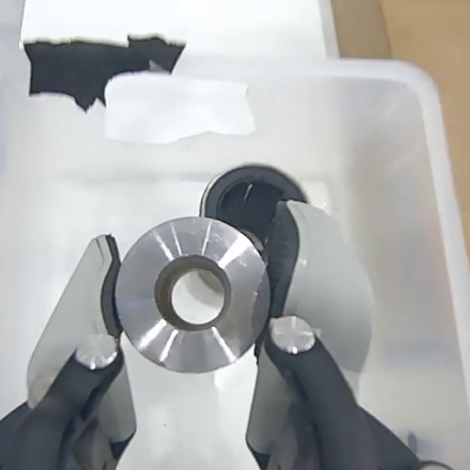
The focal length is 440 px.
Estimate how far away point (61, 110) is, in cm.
21.5
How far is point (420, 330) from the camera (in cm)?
18.3
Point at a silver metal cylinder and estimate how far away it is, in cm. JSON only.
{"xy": [170, 335], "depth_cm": 10.6}
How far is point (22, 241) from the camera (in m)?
0.255
